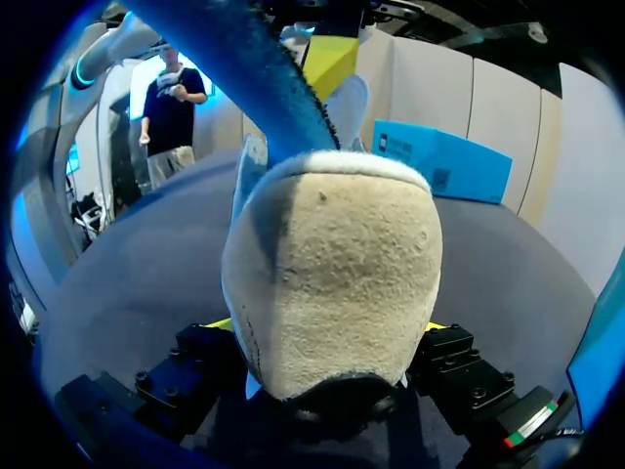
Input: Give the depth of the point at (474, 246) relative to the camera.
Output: 23.8 centimeters.
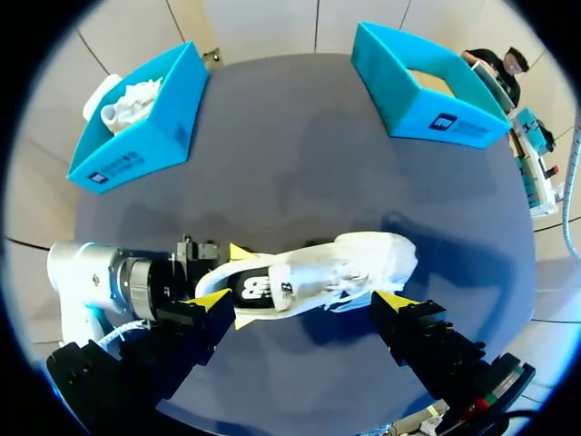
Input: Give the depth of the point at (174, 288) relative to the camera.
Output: 16.7 centimeters.
